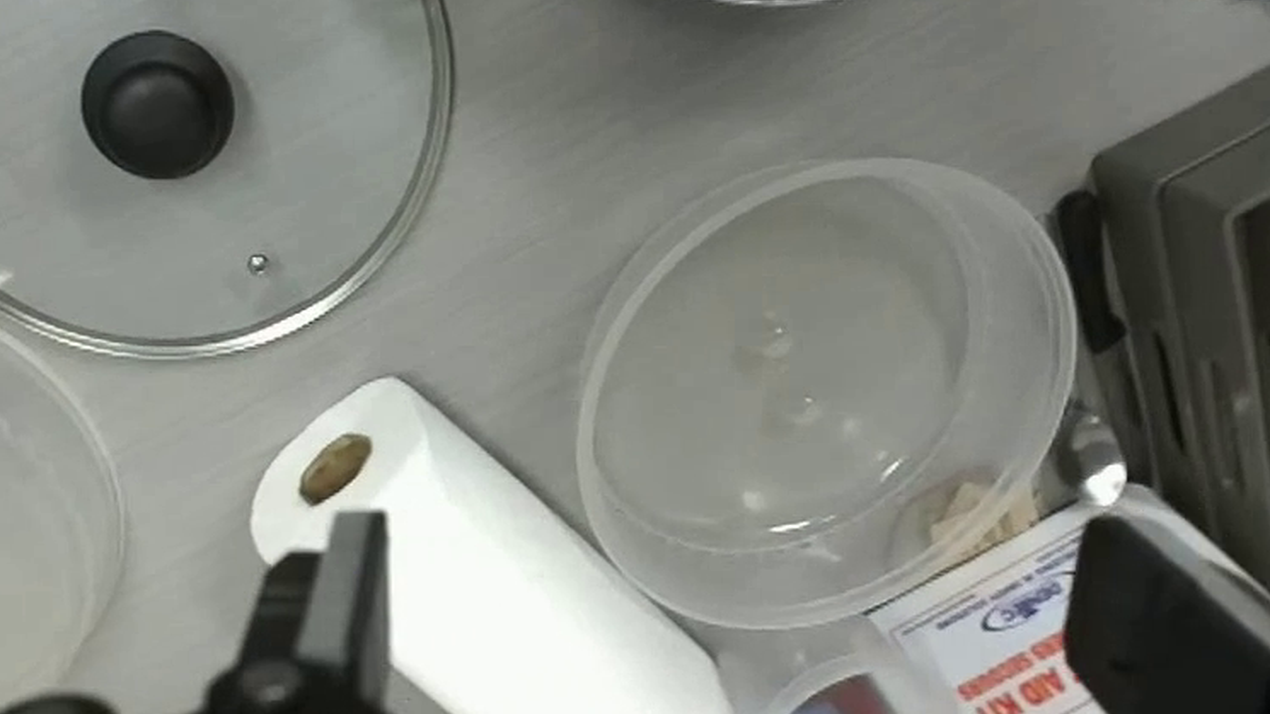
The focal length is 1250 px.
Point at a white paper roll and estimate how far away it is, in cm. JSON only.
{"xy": [546, 655], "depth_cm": 58.3}
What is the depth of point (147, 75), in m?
0.483
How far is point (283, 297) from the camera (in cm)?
59.2
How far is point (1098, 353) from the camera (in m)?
0.700
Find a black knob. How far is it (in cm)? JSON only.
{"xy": [152, 87], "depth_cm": 48.5}
